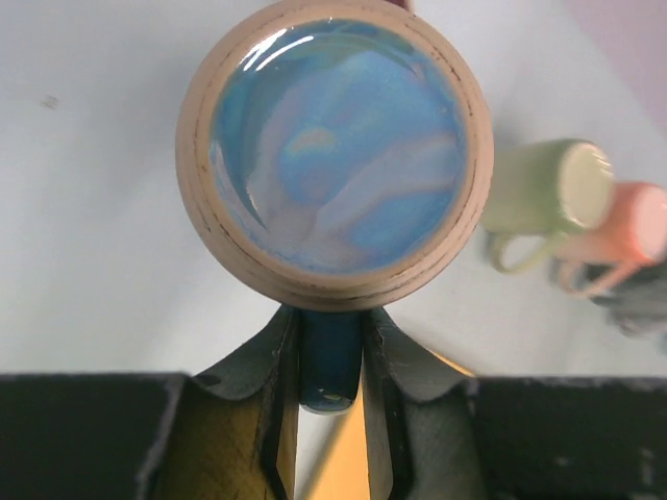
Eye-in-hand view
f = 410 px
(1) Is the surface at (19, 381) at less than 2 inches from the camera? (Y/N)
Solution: Y
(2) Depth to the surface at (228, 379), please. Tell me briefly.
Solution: 3 inches or so.
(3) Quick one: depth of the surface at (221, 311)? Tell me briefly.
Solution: The camera is 11 inches from the surface at (221, 311).
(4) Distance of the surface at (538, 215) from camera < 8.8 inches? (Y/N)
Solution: N
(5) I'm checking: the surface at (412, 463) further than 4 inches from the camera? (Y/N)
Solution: N
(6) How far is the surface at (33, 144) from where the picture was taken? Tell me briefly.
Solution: Roughly 9 inches from the viewpoint.
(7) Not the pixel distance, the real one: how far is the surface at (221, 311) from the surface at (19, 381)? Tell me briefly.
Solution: It's about 10 inches.
